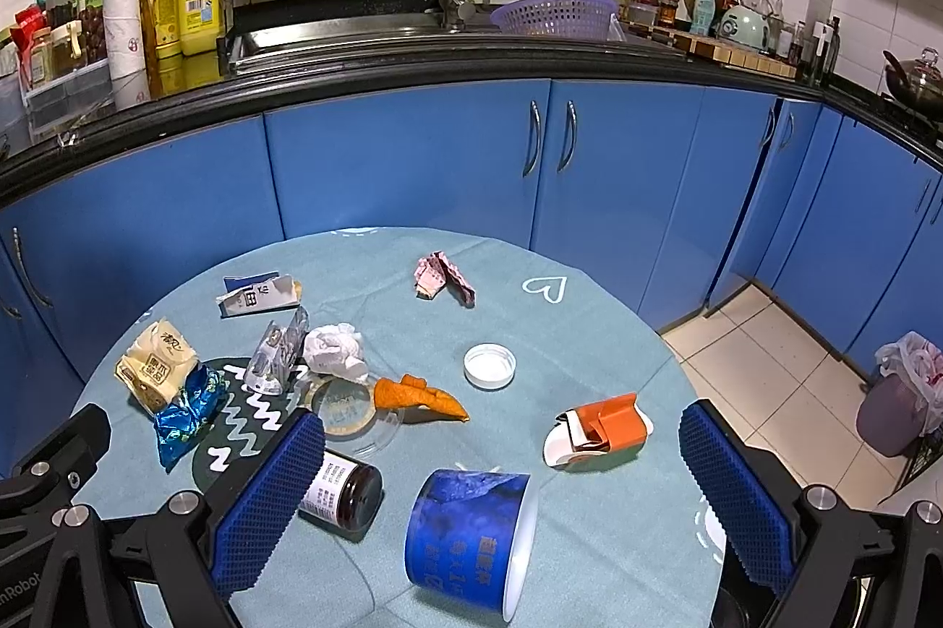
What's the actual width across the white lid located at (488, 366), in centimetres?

4.1

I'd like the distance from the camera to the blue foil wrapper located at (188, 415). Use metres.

0.260

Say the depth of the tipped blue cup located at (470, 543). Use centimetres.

17.6

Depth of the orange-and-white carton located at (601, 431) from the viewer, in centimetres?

28.1

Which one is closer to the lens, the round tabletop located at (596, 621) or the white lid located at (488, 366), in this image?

round tabletop

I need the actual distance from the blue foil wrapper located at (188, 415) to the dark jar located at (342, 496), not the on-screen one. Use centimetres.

15.2

